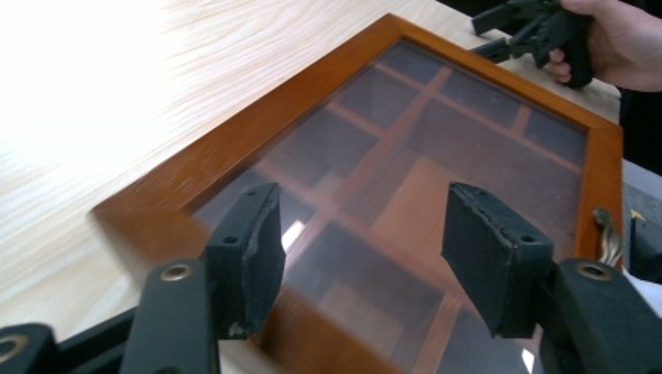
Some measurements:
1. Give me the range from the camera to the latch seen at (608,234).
The depth is 6.7 inches.
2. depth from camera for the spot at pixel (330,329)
Estimated at 3.7 inches.
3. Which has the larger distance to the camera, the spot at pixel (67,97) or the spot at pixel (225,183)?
The spot at pixel (67,97) is deeper.
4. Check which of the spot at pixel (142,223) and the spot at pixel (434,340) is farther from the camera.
The spot at pixel (142,223) sits farther back.
